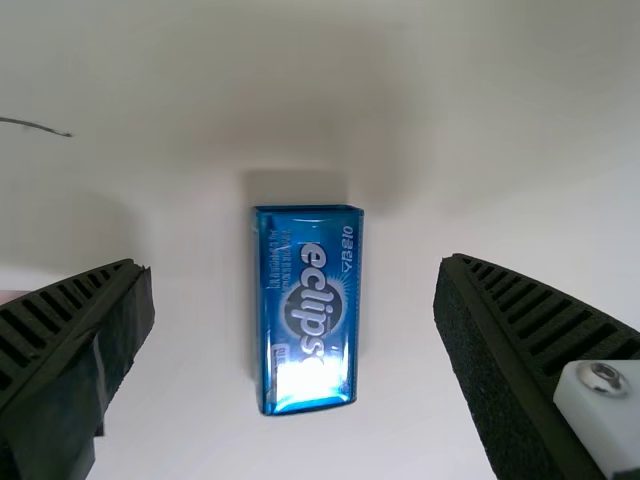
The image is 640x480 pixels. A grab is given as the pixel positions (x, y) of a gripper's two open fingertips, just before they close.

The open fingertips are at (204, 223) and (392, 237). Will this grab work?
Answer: Yes

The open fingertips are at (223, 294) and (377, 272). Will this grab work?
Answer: Yes

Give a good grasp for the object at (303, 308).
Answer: [[224, 308], [376, 296]]

